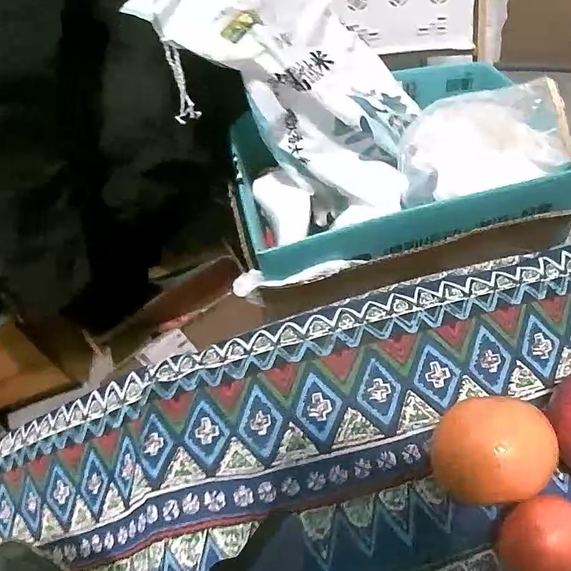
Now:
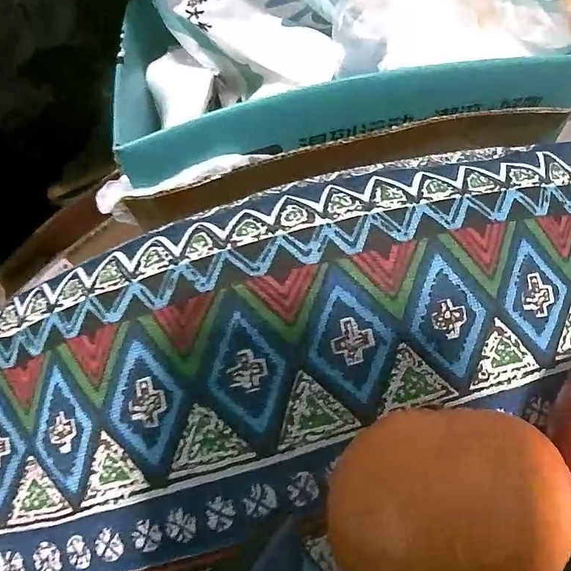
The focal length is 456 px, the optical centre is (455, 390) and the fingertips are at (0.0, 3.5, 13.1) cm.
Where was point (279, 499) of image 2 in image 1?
[397, 459]
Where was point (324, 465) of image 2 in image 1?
[423, 441]
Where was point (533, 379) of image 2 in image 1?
[541, 394]
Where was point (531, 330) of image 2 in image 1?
[538, 366]
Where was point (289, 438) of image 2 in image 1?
[403, 427]
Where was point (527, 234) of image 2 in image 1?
[533, 311]
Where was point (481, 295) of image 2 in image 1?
[507, 348]
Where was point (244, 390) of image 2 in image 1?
[377, 401]
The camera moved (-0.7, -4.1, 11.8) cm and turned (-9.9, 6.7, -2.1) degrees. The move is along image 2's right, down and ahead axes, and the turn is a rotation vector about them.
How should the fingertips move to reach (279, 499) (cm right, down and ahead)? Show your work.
Same point in image 1: (397, 459)
Lens distortion: noticeable, but triangulation still works here
Corrected for the turn = (397, 459) rotated by (9.9, -6.7, 2.1) degrees = (341, 377)
Disparity in y = 377 − 499 = -122 px
Pixels from centre = 377 − 390 = -13 px
Depth = (focal length × move down − pixels from centre × move ahead) / disparity = (456 × (-4.1) − (-13) × 11.8) / (-122) = (-1869.6 − (-153.4)) / (-122) = -1716.2 / (-122) = 14.1 cm
Right of the camera ≈ -5.9 cm
Down from the camera ≈ 3.6 cm
Offset = (right, down, depth) − fingertips = (-5.9, 3.6, 14.1) − (0.0, 3.5, 13.1) = (-5.9, 0.1, 1.0) cm
Between the fingers? no
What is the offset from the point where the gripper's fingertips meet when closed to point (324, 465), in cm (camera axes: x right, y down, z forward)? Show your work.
Same point in image 1: (423, 441)
Lens distortion: small
Corrected for the turn = (423, 441) rotated by (9.9, -6.7, 2.1) degrees = (368, 360)
Disparity in y = 360 − 465 = -105 px
Pixels from centre = 360 − 390 = -30 px
Depth = (focal length × move down − pixels from centre × move ahead) / disparity = (456 × (-4.1) − (-30) × 11.8) / (-105) = (-1869.6 − (-354)) / (-105) = -1515.6 / (-105) = 14.4 cm
Right of the camera ≈ -4.3 cm
Down from the camera ≈ 2.5 cm
Offset = (right, down, depth) − fingertips = (-4.3, 2.5, 14.4) − (0.0, 3.5, 13.1) = (-4.3, -1.0, 1.3) cm
Between the fingers? no
